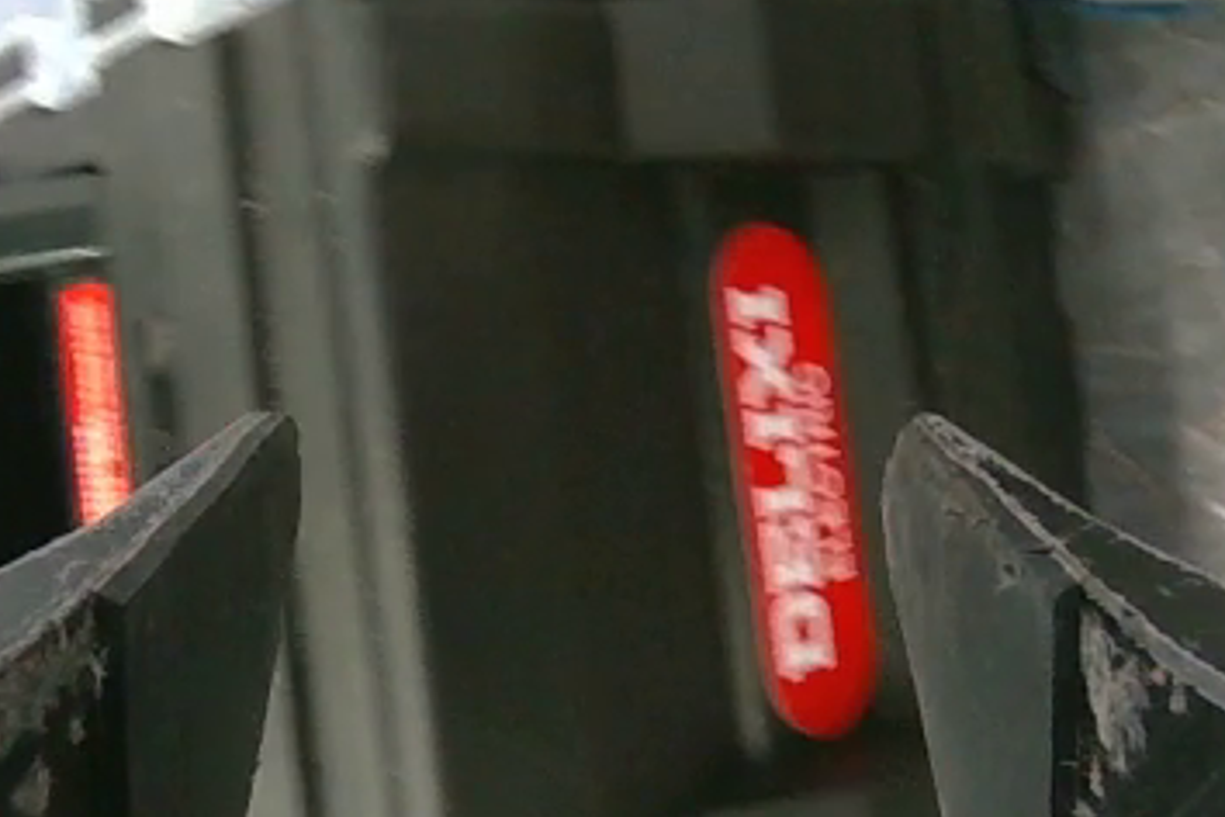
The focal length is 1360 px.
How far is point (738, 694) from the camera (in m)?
0.20
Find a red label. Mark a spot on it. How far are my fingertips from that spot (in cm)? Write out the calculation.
Where the fingertips would meet: at (587, 449), depth ~ 14.9 cm
Red label: at (776, 372), depth ~ 21.2 cm
Forward = object depth - fingertip depth = 21.2 - 14.9 = 6.3 cm
Right of the fingertips ~ 2.9 cm
Down from the fingertips ~ -0.5 cm
Total distance = sqrt(forward**2 + right**2 + down**2) = sqrt(6.3**2 + 2.9**2 + (-0.5)**2) = 7.0 cm
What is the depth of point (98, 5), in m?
0.22
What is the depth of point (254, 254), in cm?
19.6
